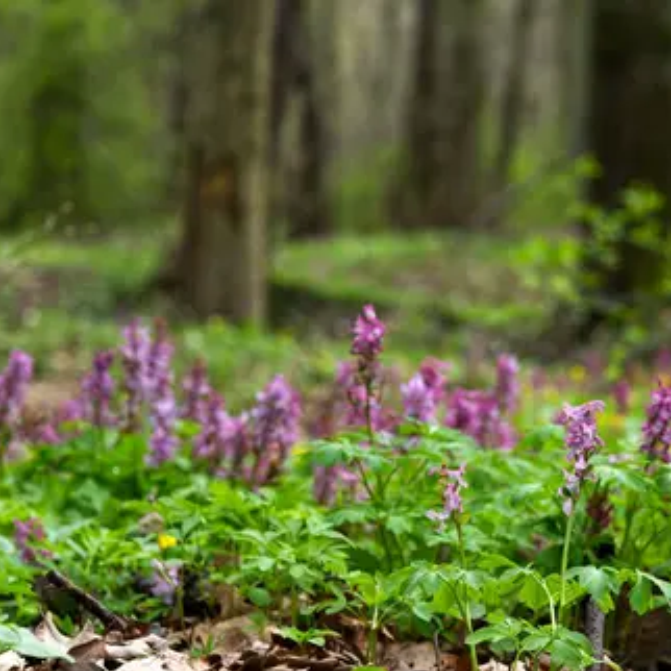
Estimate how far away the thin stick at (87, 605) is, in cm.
319.5
